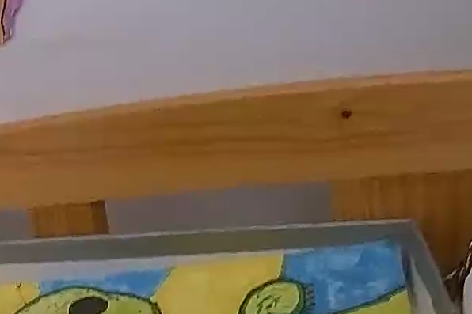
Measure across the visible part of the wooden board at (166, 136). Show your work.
Real size ~ 5.3 cm
Edges: (163, 101), (171, 192)
Size in the image = sqrt((171 - 163)**2 + (192 - 101)**2) = 91 px
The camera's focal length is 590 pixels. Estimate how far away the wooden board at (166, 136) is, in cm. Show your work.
Distance = focal length * real size / size in the image = 590 * 5.3 / 91 = 34.4 cm
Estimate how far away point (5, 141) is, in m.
0.339
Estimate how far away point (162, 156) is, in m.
0.334
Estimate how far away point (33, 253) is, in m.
0.350
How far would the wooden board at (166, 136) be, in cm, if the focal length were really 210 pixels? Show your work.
Distance = focal length * real size / size in the image = 210 * 5.3 / 91 = 12.2 cm
